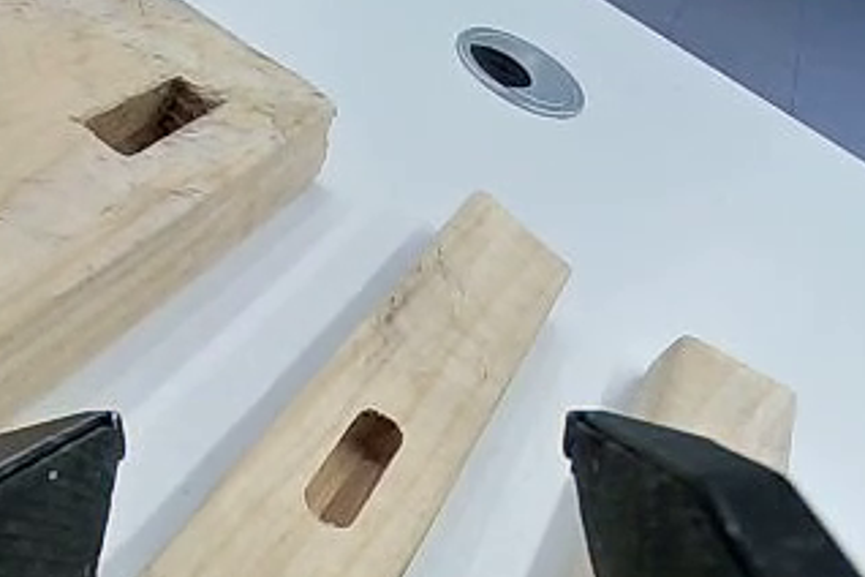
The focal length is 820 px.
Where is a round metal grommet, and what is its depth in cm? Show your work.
Location: (510, 63)
Opposite edges: (459, 35), (580, 108)
Apparent span = √((580 − 459)² + (108 − 35)²) = 141 px
Actual span ≈ 5.7 cm
Distance = focal length × actual span ÷ apparent span = 820 × 5.7 ÷ 141 = 33.1 cm
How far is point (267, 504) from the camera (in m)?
0.138
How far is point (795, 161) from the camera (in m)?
0.381
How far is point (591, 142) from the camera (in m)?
0.319
